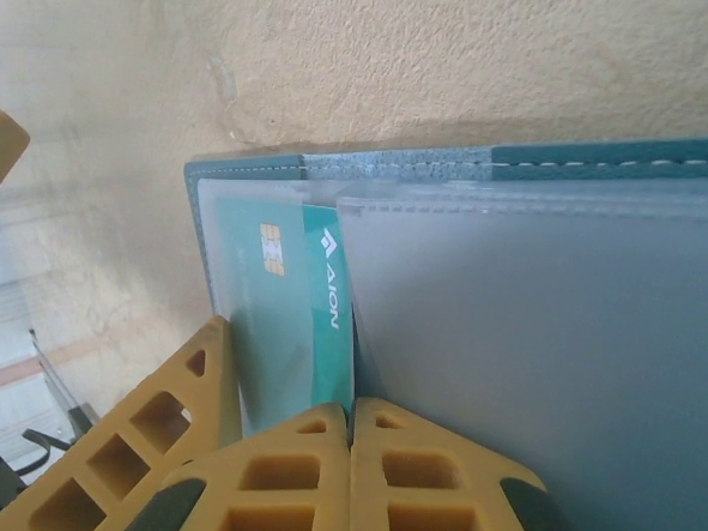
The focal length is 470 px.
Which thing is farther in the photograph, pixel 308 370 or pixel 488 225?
pixel 308 370

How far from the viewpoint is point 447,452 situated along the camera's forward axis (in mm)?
72

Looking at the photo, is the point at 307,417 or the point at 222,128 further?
the point at 222,128

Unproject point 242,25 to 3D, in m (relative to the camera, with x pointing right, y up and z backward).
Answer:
(-0.025, 0.053, -0.102)

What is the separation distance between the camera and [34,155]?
29.6 centimetres

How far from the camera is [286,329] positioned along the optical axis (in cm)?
10.5

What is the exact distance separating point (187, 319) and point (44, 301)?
34.7 centimetres

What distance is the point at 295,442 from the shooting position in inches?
2.92

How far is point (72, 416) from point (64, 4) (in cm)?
42.2

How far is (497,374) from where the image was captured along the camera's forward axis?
72 millimetres

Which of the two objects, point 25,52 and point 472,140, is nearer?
point 472,140

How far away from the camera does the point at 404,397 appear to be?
0.088 meters

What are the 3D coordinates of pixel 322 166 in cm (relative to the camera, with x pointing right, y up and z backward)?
(-0.6, 2.0, -9.2)

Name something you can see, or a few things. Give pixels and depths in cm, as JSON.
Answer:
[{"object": "card holder", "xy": [593, 158], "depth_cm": 5.7}, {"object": "credit card", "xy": [291, 317], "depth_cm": 10.2}]

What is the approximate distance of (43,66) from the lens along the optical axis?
224 mm

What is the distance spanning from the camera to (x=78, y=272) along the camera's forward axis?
0.298m

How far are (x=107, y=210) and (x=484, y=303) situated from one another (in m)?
0.199

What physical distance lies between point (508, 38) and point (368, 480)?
62mm
